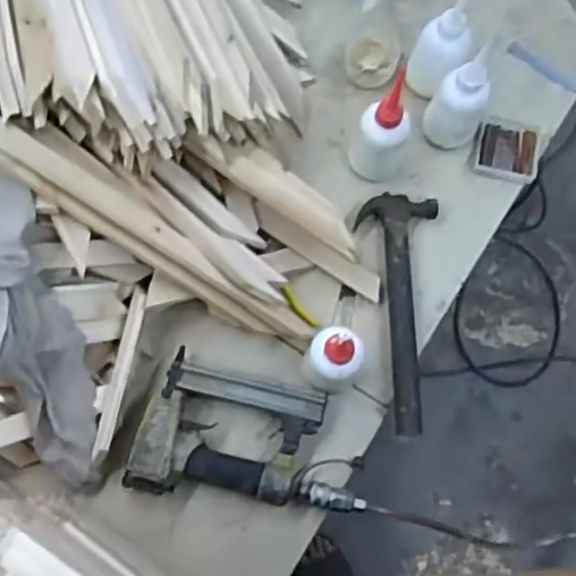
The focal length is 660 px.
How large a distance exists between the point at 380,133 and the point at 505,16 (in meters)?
0.296

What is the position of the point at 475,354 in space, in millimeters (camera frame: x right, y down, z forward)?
(393, 140, 1408)

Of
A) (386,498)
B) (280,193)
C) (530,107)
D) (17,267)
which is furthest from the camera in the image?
(386,498)

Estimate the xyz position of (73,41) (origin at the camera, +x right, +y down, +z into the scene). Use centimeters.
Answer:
(-21.6, -24.8, 64.7)

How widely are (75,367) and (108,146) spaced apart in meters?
0.237

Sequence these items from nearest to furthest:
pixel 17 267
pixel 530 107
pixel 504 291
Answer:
pixel 17 267 < pixel 530 107 < pixel 504 291

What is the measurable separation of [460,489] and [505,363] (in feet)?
0.908

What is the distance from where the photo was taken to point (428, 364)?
55.24 inches

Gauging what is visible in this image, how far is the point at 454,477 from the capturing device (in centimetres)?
132.9

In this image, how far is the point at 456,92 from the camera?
0.726 m

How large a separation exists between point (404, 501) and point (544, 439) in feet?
1.055

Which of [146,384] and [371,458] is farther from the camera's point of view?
[371,458]

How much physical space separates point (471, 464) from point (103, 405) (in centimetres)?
89.3

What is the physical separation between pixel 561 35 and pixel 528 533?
0.923 meters

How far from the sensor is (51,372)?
67.4 cm

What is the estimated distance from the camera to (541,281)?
1454 mm

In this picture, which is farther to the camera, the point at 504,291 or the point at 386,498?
the point at 504,291

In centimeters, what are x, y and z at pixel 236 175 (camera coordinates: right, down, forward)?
(-5.7, -12.2, 70.6)

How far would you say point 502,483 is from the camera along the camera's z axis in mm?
1333

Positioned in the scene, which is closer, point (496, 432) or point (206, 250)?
point (206, 250)

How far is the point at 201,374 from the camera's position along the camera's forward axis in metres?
0.706

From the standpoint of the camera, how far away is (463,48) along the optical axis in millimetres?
738

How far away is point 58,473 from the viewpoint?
0.677 metres
